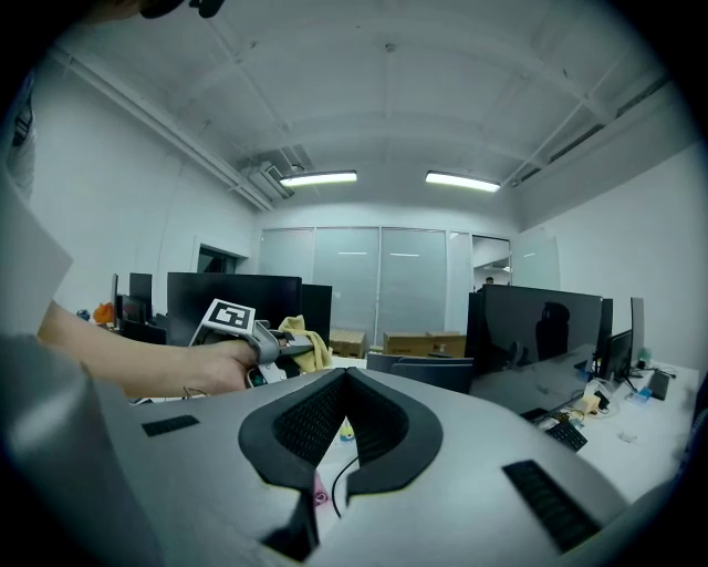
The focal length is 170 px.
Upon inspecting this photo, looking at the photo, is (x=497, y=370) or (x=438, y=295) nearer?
(x=497, y=370)

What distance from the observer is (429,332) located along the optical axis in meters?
2.468

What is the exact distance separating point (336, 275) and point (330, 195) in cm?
157.0

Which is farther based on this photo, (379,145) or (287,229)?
(287,229)

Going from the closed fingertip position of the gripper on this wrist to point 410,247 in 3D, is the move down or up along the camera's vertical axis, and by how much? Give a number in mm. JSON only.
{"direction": "up", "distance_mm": 697}

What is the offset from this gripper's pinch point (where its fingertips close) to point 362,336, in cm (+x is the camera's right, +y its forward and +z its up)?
(17.6, 246.3, -76.0)

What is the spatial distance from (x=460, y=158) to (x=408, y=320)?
306.8cm

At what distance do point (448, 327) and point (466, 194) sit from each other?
257.3 centimetres

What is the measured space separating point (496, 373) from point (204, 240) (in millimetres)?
3296

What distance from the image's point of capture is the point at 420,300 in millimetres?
2702

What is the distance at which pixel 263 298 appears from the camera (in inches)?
13.32

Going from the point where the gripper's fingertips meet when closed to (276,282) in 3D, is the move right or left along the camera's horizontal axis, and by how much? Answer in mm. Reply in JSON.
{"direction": "left", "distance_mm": 151}

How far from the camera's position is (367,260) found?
285.2 centimetres

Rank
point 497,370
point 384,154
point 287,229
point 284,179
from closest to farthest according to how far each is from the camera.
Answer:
point 497,370, point 284,179, point 384,154, point 287,229

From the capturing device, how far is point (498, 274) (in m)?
2.559

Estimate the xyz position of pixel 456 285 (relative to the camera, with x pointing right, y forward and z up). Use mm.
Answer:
(1827, 2640, -10)

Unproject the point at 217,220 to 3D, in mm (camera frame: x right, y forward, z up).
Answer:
(-2257, 2273, 1072)

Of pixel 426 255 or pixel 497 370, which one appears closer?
pixel 497 370

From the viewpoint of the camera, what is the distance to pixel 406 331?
2712 millimetres

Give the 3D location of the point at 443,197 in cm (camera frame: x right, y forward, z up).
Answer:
(173.0, 272.7, 164.4)

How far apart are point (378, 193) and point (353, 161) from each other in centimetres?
82.0

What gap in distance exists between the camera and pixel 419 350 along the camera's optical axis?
86.18 inches

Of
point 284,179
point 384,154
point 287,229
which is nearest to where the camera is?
point 284,179

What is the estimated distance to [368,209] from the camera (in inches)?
113.85

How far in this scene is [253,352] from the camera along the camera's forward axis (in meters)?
0.186

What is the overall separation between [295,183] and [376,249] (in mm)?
1708

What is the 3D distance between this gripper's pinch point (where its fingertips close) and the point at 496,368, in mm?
357
